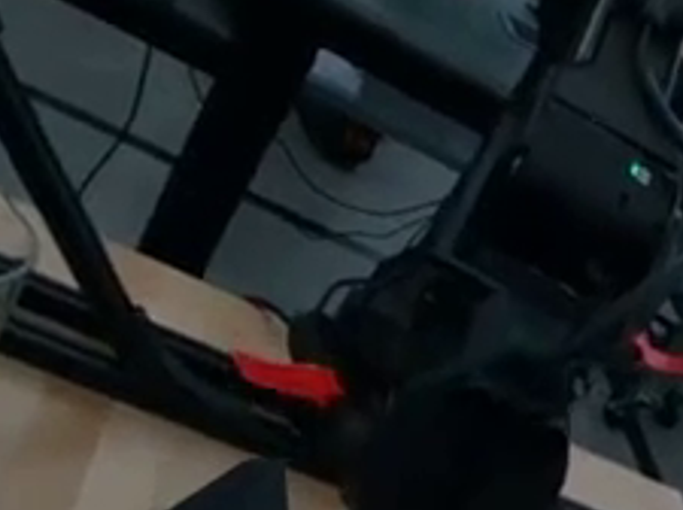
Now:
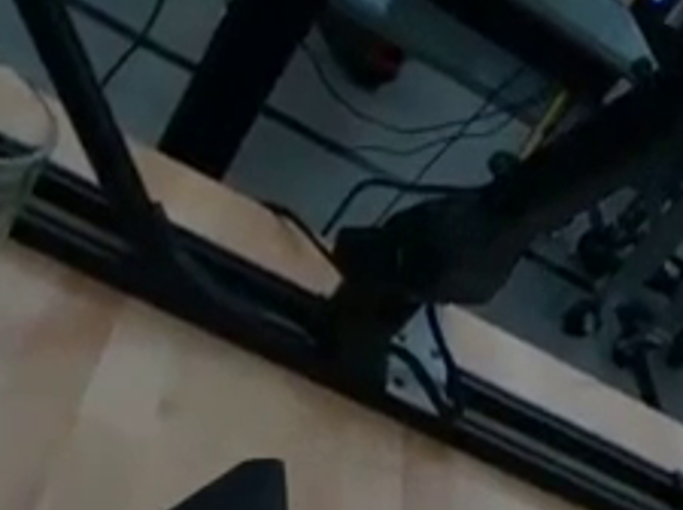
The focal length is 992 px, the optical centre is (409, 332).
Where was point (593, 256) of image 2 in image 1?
[577, 318]
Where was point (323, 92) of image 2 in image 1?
[300, 184]
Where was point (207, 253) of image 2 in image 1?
[191, 351]
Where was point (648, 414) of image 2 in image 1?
[638, 481]
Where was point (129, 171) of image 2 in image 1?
[108, 275]
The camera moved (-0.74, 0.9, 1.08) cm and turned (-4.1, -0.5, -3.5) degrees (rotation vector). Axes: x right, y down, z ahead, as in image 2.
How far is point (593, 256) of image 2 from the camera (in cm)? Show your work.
Match in image 1: (577, 318)
Lens distortion: small
Without the rotation = (577, 318) rotated by (4.1, 0.5, 3.5) degrees = (589, 257)
Parallax in x = 589 - 593 = -4 px, too small to triangulate
Depth ~ 306.9 cm
